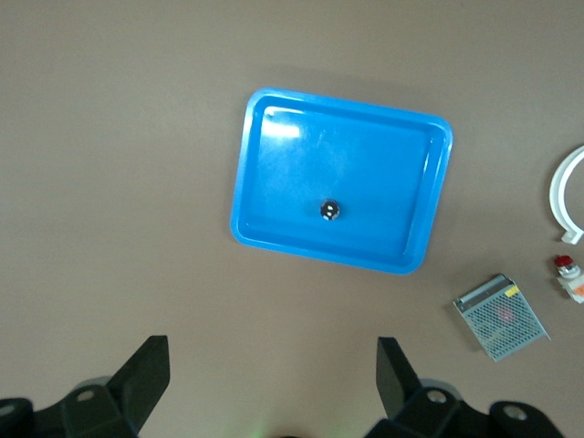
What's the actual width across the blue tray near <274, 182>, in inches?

13.3

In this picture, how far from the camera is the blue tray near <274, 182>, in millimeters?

622

